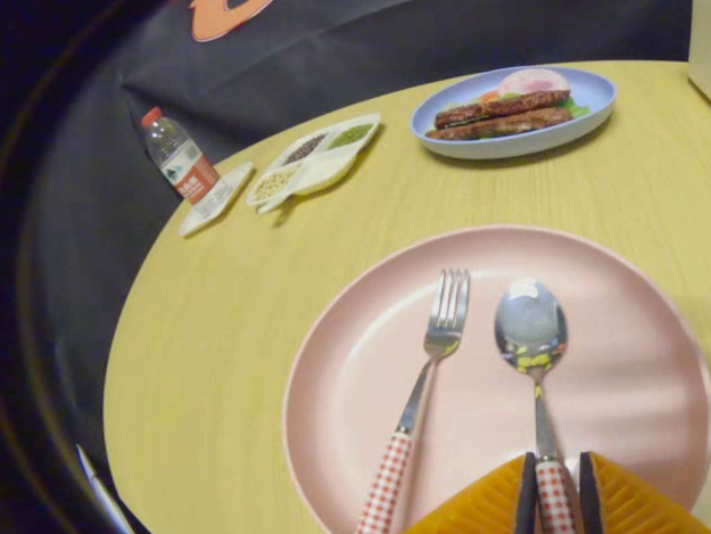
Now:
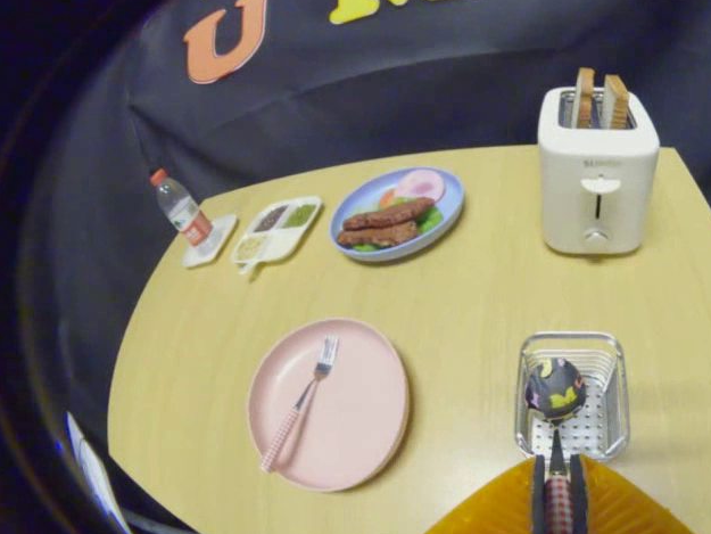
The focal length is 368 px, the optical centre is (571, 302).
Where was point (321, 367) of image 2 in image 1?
[440, 326]
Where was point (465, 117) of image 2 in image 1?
[550, 36]
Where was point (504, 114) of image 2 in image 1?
[597, 34]
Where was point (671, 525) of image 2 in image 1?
on the gripper
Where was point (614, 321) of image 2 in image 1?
out of view
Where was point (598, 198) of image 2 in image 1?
out of view
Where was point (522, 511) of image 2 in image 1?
on the gripper
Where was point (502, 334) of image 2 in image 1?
out of view
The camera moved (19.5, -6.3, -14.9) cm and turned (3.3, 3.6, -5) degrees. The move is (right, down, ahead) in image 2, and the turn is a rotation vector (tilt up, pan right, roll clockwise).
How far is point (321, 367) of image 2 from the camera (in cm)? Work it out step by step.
Match in image 1: (440, 326)
Lens distortion: too large to triangulate
Estimated depth ≈ 33.3 cm
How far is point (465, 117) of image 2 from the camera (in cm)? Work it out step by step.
Match in image 1: (550, 36)
Lens distortion: too large to triangulate
Estimated depth ≈ 64.2 cm
